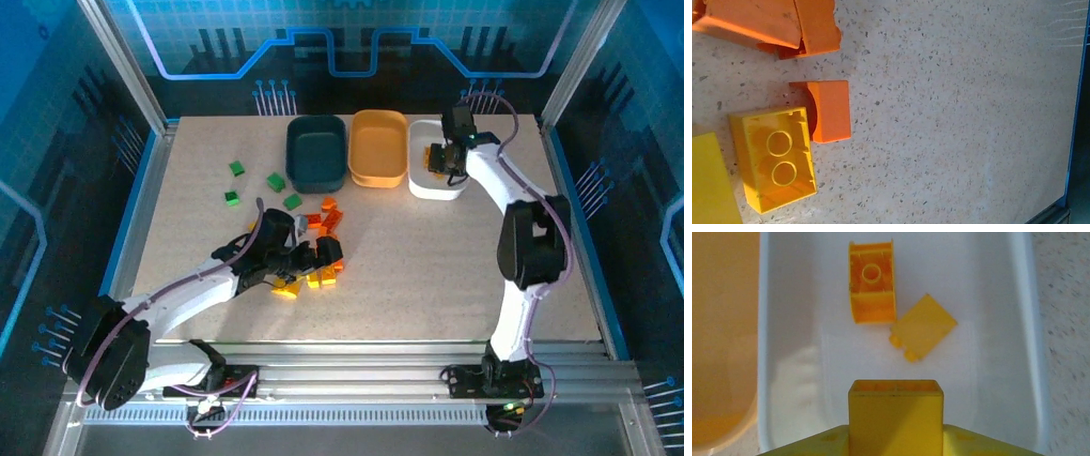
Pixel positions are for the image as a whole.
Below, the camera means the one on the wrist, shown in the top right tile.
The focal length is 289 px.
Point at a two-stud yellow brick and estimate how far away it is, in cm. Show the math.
Location: (775, 160)
Edge pixels: (766, 110), (779, 206)
Span in the image = √((779 − 766)² + (206 − 110)²) = 97 px
Actual span ≈ 4.9 cm
Depth = focal length × actual span ÷ span in the image = 289 × 4.9 ÷ 97 = 14.6 cm
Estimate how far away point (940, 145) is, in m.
0.272
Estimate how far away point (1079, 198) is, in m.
0.633
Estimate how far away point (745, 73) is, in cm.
14.6
